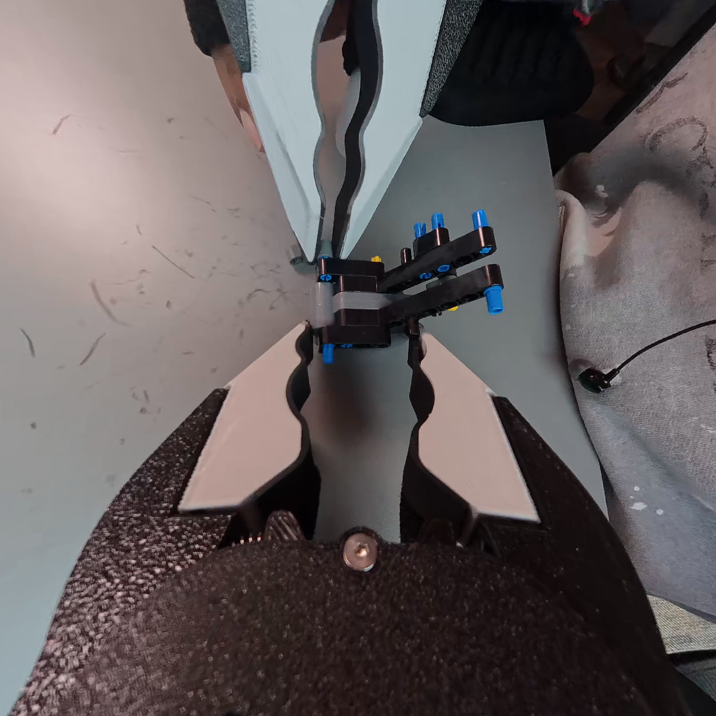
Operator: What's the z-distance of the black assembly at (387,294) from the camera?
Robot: It's roughly 13.6 centimetres from the lens.
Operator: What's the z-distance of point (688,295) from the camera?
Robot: It's roughly 15.6 centimetres from the lens.
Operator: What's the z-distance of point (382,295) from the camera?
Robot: It's roughly 13.5 centimetres from the lens.
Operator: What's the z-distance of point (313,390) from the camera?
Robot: It's roughly 15.7 centimetres from the lens.
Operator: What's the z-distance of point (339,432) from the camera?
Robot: It's roughly 15.4 centimetres from the lens.
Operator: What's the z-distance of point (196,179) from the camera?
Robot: It's roughly 17.3 centimetres from the lens.
